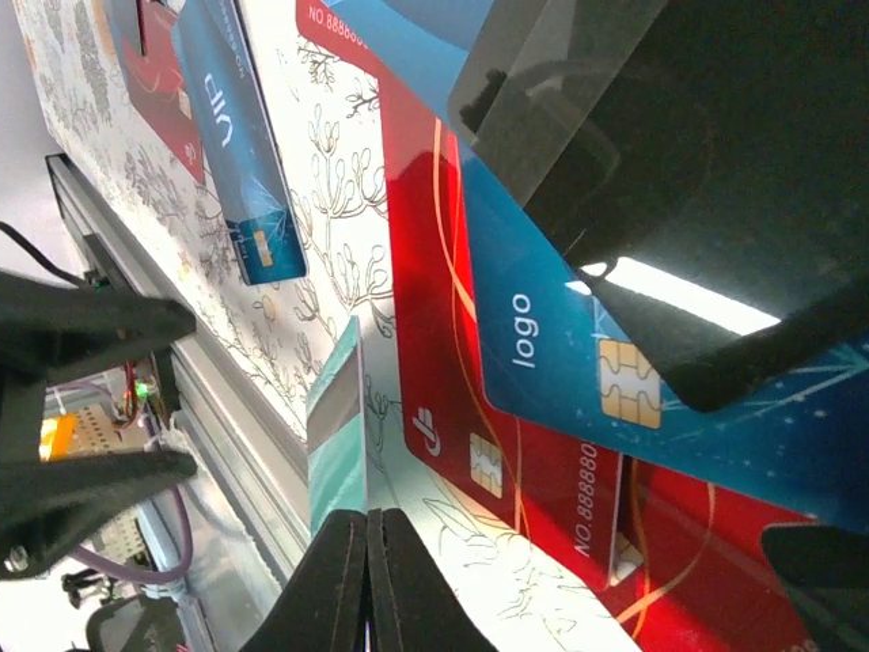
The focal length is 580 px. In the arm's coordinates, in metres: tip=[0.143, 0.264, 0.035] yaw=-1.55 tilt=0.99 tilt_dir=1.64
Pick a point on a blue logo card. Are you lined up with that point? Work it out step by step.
Blue logo card: at (602, 353)
Where the gripper would land if lowered straight down: (493, 477)
Gap right in the picture: about 0.019 m
Gap up in the picture: about 0.035 m
Picture right, in the arm's axes = (cos(yaw), sin(yaw)) = (cos(-1.55), sin(-1.55)) = (0.021, -1.000)
Picture up, in the arm's axes = (-sin(yaw), cos(yaw)) = (1.000, 0.021)
Move = gap right * picture right + gap up * picture up = 0.019 * (0.021, -1.000) + 0.035 * (1.000, 0.021) = (0.035, -0.018) m
Target = tip + move = (0.143, 0.264) + (0.035, -0.018) = (0.178, 0.246) m
Distance to move = sqrt(0.035^2 + (-0.018)^2) = 0.039 m
Lined up (within 0.02 m)? 0.039 >= 0.02, so no
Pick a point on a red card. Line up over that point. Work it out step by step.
Red card: at (463, 393)
Where the gripper would land if lowered straight down: (493, 477)
Gap right in the picture: about -0.009 m
Gap up in the picture: about 0.013 m
Picture right, in the arm's axes = (cos(yaw), sin(yaw)) = (cos(-1.55), sin(-1.55)) = (0.021, -1.000)
Picture up, in the arm's axes = (-sin(yaw), cos(yaw)) = (1.000, 0.021)
Move = gap right * picture right + gap up * picture up = -0.009 * (0.021, -1.000) + 0.013 * (1.000, 0.021) = (0.013, 0.009) m
Target = tip + move = (0.143, 0.264) + (0.013, 0.009) = (0.156, 0.273) m
Distance to move = sqrt(0.013^2 + 0.009^2) = 0.016 m
Lined up before the move (within 0.02 m)? 0.016 < 0.02, so yes
